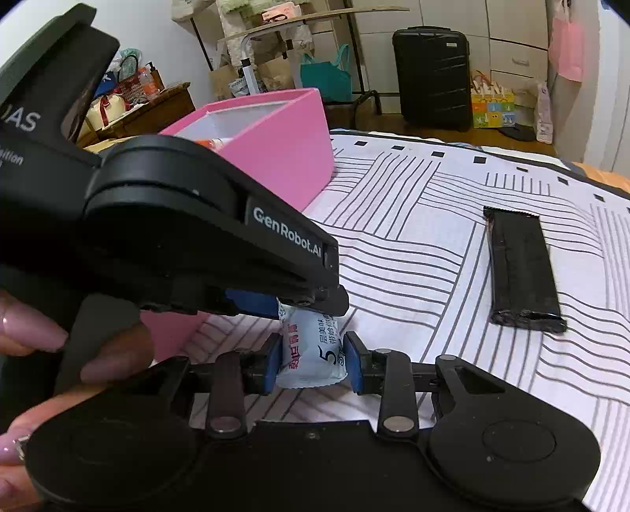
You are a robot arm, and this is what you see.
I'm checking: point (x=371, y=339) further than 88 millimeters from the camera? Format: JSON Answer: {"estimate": true}
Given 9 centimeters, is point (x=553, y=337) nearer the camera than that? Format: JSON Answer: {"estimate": false}
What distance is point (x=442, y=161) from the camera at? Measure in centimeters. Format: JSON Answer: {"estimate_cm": 30.3}
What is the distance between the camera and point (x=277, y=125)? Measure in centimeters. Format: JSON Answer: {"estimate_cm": 22.2}
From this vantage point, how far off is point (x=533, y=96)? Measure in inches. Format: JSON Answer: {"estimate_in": 38.3}
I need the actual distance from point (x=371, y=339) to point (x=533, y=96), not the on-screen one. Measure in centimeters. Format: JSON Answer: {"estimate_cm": 165.8}
